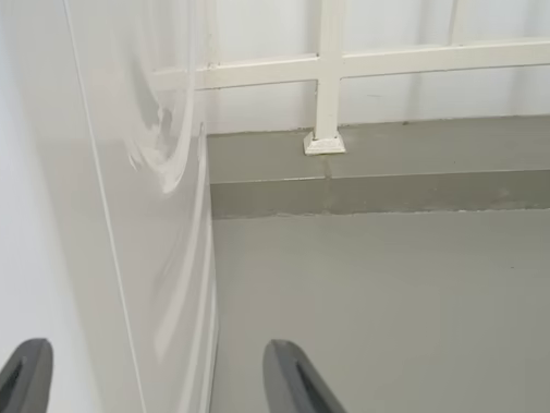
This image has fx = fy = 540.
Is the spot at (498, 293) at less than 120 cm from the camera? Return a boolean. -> True
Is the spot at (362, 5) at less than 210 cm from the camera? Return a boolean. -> True
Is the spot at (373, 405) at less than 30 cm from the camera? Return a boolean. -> False
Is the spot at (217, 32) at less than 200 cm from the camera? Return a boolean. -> True
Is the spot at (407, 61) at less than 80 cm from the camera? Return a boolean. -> False
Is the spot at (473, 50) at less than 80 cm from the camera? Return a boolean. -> False
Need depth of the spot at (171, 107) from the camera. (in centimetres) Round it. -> The estimated depth of the spot at (171, 107) from the camera is 40 cm.
